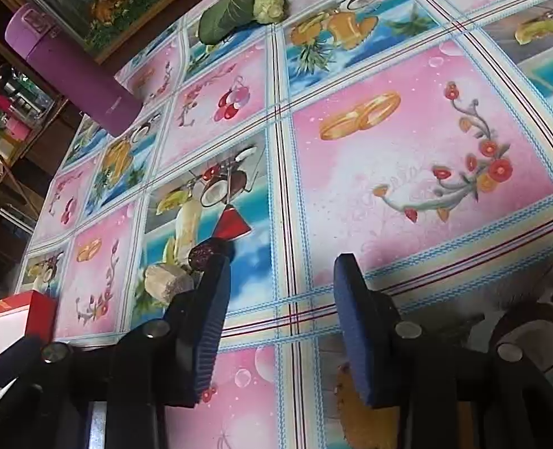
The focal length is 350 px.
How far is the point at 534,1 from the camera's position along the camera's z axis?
0.152m

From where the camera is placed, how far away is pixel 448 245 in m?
0.137

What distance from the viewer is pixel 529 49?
0.145 metres

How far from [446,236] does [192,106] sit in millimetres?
289

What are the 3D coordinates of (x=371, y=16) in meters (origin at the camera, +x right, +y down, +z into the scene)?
(0.080, -0.171, 0.244)

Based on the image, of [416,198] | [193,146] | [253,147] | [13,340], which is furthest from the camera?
[13,340]

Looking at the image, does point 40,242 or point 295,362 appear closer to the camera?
point 295,362

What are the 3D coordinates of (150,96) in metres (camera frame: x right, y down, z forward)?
(-0.180, -0.177, 0.446)

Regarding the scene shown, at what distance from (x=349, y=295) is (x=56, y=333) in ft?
1.079

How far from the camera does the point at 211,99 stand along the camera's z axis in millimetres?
324

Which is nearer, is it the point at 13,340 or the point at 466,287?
the point at 466,287

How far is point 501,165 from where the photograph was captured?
135mm

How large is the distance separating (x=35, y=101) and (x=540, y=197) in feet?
6.622

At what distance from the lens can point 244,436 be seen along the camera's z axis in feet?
0.479

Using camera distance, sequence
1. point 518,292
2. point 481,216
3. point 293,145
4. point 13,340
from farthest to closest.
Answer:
1. point 13,340
2. point 293,145
3. point 481,216
4. point 518,292

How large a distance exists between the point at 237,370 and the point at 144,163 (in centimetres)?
25.3

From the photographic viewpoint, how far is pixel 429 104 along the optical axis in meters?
0.173

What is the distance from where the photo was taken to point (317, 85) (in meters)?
0.237

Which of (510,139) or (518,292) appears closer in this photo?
(518,292)

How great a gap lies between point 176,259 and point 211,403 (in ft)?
0.344

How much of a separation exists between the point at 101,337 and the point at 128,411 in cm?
22.6

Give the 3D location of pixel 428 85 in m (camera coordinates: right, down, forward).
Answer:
(0.090, -0.080, 0.179)

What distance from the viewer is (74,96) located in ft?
1.250
